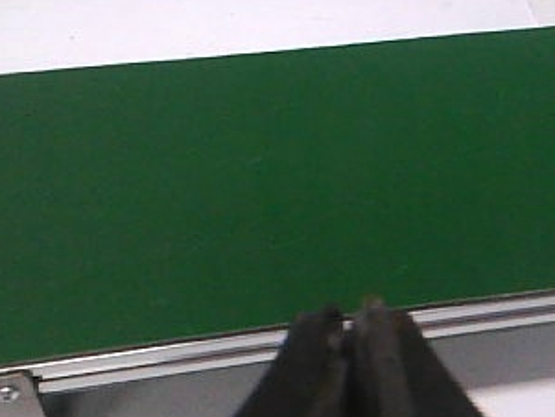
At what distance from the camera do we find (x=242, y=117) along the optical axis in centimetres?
39.5

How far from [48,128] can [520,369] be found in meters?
0.228

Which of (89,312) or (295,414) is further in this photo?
(89,312)

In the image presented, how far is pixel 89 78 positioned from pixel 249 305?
0.465 feet

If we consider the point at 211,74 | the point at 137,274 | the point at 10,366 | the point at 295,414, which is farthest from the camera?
the point at 211,74

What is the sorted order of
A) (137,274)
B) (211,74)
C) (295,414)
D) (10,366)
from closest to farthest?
(295,414)
(10,366)
(137,274)
(211,74)

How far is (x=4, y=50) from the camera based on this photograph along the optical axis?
522 millimetres

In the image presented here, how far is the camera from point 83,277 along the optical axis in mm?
344

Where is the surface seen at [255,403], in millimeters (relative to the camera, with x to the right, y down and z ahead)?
(-2, 20, 93)

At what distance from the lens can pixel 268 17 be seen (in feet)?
1.775

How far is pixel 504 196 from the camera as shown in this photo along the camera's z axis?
0.363 m

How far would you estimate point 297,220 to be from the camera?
0.358 meters

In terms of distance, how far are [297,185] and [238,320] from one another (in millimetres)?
67

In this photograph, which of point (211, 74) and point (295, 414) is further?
point (211, 74)

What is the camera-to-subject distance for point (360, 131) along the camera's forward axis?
388 millimetres

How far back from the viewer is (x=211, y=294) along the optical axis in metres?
0.338

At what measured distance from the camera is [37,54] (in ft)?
1.711

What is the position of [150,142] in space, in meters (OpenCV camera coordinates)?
(-0.054, -0.028, 0.387)

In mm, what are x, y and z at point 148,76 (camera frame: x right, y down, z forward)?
(-58, -60, 411)

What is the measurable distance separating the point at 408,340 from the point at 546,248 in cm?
25.6

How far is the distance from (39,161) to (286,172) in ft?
0.333

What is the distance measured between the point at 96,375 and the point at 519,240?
0.166 metres

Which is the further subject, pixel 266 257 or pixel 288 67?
pixel 288 67
